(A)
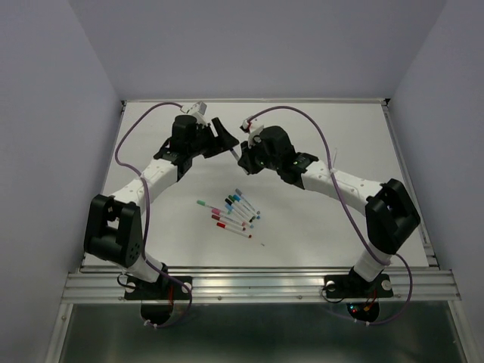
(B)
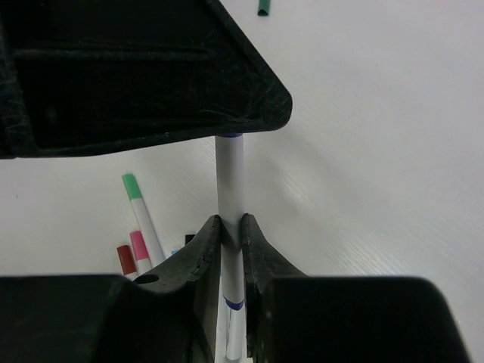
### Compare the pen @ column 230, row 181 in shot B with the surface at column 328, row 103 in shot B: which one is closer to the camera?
The pen @ column 230, row 181 in shot B

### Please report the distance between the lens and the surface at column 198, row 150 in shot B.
About 31.8 cm

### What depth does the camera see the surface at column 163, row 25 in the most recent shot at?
About 7.9 cm

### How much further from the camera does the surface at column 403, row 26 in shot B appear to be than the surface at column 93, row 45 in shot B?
About 22.9 cm

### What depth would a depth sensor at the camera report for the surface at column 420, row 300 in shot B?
About 3.3 cm

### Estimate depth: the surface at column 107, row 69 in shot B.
About 7.8 cm

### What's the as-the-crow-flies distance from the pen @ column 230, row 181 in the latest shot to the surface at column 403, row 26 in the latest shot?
About 29.0 cm

